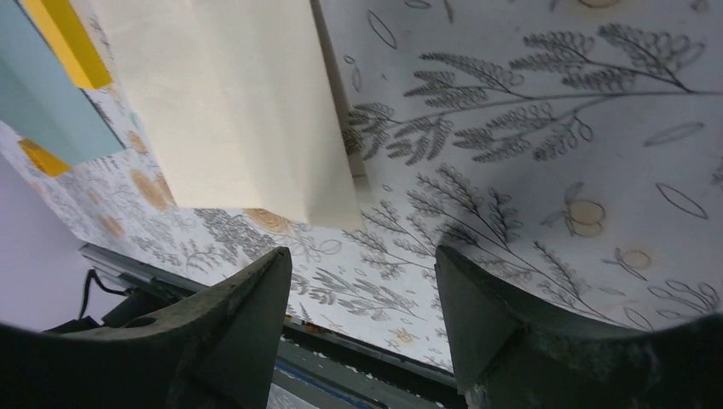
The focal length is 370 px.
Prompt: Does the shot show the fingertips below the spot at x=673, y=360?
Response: No

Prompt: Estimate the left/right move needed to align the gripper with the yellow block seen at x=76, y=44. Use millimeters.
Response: Left by 159 millimetres

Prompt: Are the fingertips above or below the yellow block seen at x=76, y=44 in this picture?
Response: Below

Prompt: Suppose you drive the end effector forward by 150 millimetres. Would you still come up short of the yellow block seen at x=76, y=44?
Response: No

